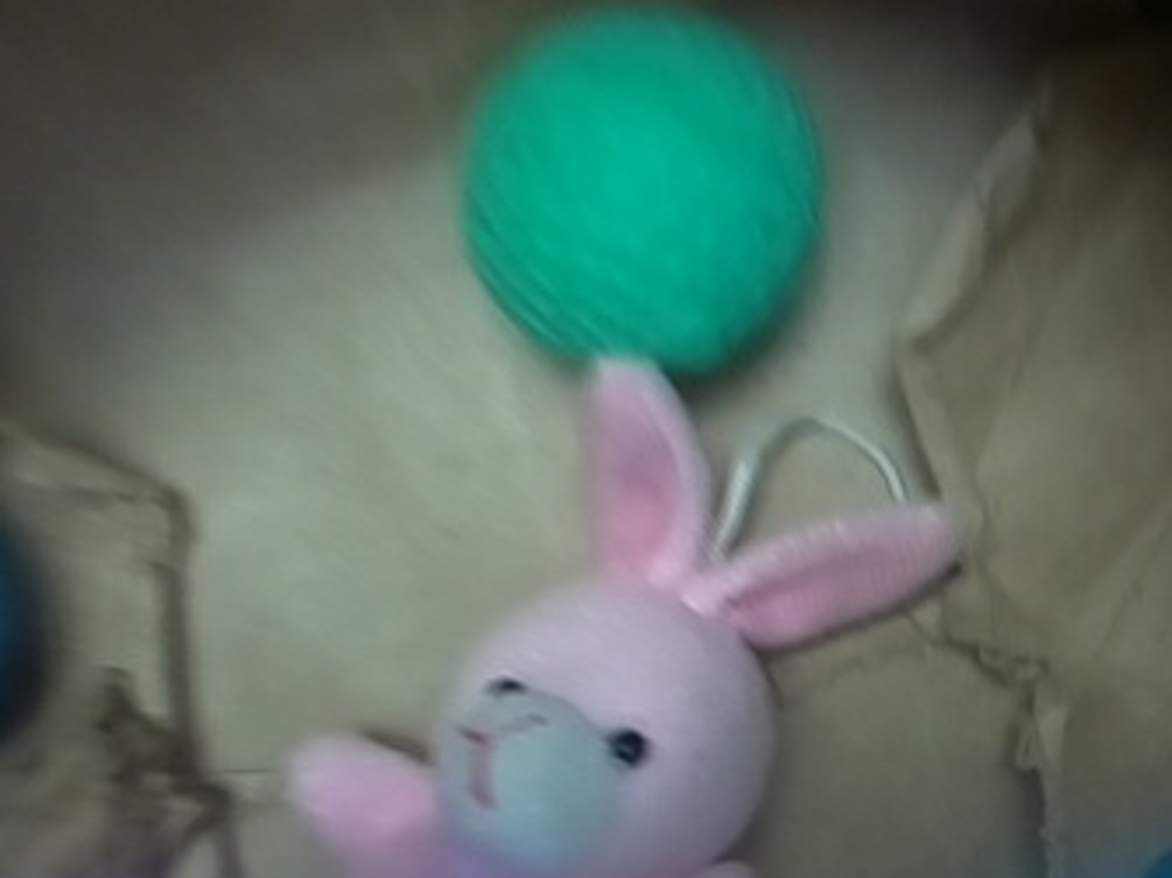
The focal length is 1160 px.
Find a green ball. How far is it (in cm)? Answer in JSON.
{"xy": [645, 155], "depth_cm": 11.2}
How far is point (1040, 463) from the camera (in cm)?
14.3
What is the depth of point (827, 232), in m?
0.146
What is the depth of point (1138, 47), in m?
0.138
